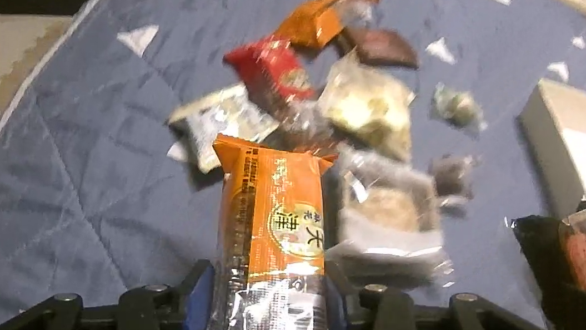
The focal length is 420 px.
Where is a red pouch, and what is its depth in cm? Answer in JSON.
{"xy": [269, 67], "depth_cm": 32.2}
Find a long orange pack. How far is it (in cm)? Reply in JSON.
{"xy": [269, 321], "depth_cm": 12.5}
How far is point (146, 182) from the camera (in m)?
0.263
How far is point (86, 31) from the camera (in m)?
0.366
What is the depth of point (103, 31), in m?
0.363
